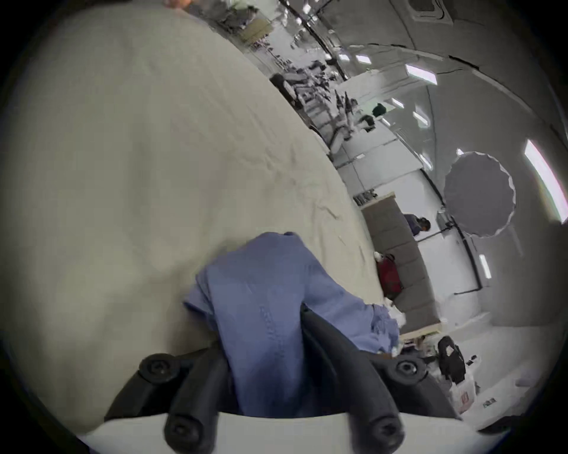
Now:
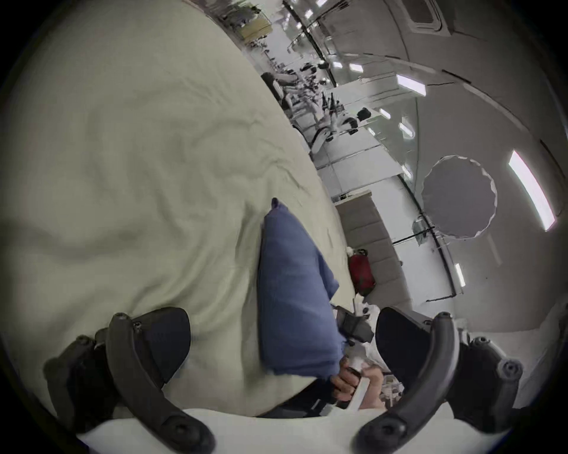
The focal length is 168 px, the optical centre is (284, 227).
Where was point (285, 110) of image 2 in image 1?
[298, 111]
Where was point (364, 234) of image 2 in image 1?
[390, 238]
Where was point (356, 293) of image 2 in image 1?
[384, 296]
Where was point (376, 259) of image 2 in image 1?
[403, 263]
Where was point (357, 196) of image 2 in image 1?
[381, 198]
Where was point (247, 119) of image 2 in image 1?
[292, 171]
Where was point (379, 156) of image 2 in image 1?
[398, 151]
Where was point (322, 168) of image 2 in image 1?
[343, 167]
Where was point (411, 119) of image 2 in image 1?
[424, 108]
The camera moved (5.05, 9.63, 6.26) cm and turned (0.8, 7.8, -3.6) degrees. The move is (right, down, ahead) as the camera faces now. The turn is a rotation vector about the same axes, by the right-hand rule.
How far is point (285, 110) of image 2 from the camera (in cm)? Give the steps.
Same point in image 1: (298, 111)
Lens distortion: too large to triangulate
Depth by eye ≈ 398.6 cm
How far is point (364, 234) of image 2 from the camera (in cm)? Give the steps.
Same point in image 1: (390, 238)
Lens distortion: too large to triangulate
Depth by eye ≈ 121.6 cm
